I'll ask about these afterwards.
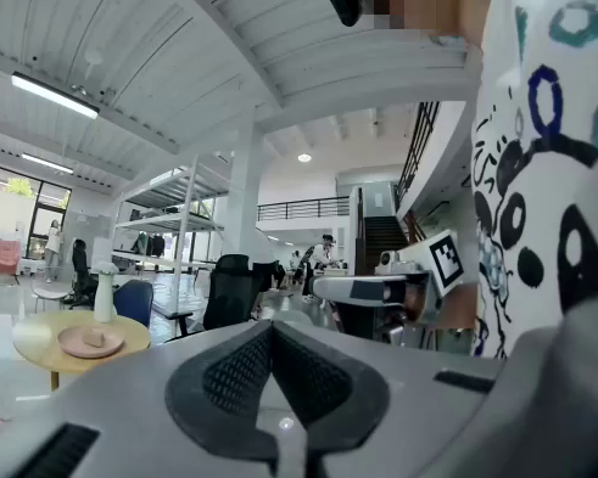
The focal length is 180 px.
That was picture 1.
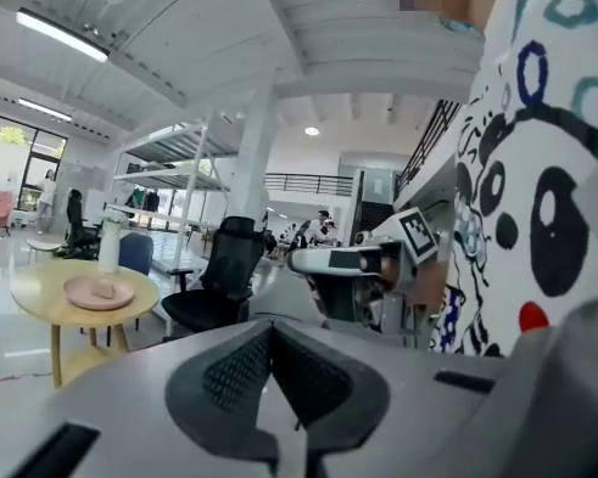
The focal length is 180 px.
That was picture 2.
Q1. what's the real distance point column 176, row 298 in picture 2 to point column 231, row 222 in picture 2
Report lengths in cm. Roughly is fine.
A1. About 77 centimetres

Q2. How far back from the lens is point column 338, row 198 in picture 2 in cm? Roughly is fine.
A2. About 753 centimetres

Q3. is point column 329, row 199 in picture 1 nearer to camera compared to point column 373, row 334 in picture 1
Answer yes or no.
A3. No

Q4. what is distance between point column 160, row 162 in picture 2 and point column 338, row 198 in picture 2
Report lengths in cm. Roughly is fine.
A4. About 651 centimetres

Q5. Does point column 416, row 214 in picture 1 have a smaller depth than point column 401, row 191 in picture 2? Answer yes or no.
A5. Yes

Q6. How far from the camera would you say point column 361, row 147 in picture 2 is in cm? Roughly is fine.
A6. About 732 centimetres

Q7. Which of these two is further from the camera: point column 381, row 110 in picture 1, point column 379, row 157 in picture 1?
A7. Point column 379, row 157 in picture 1

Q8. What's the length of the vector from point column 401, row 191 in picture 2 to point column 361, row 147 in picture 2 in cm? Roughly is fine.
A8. About 268 centimetres

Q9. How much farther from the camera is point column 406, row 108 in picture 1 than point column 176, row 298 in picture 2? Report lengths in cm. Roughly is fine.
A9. 404 centimetres

